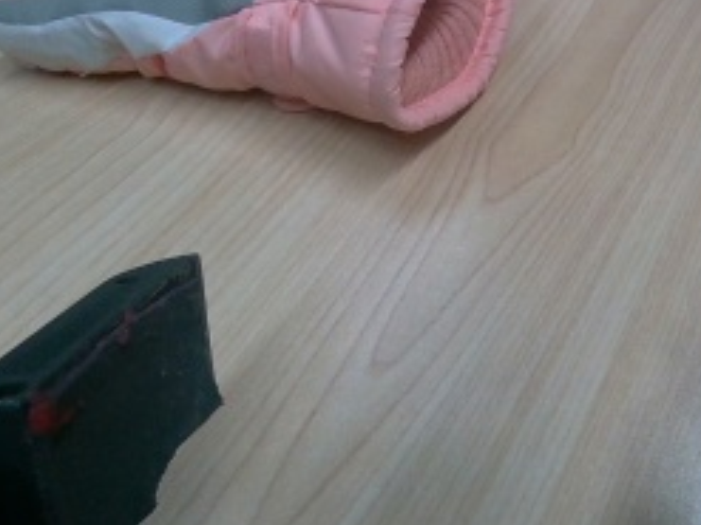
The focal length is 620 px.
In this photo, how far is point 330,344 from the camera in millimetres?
151

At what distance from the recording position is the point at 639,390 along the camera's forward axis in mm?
127

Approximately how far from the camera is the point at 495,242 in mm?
161

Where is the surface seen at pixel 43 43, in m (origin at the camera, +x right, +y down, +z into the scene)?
(-0.109, -0.079, 0.239)

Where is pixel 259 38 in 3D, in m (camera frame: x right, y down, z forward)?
(-0.027, -0.068, 0.193)

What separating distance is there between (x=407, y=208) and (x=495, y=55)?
0.065 meters

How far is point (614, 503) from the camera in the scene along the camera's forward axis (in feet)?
0.374

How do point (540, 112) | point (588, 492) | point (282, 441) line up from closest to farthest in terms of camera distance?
point (588, 492), point (282, 441), point (540, 112)

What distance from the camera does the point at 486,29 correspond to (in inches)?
7.73

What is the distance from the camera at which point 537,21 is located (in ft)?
0.736

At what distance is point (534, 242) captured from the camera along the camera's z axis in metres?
0.158

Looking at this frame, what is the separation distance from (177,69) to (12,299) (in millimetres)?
92

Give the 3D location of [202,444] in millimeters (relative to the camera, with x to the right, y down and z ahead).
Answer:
(-32, 40, 141)

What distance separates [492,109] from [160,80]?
12.5 centimetres

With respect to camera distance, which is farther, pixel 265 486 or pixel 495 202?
pixel 495 202

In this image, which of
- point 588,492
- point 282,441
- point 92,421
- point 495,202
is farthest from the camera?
point 495,202

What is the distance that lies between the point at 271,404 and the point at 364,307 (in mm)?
32

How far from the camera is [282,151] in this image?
201mm

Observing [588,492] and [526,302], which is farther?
[526,302]

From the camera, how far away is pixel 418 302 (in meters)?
0.154

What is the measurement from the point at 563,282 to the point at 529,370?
1.04 inches

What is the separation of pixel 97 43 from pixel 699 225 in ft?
0.680

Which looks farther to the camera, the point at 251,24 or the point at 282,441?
the point at 251,24
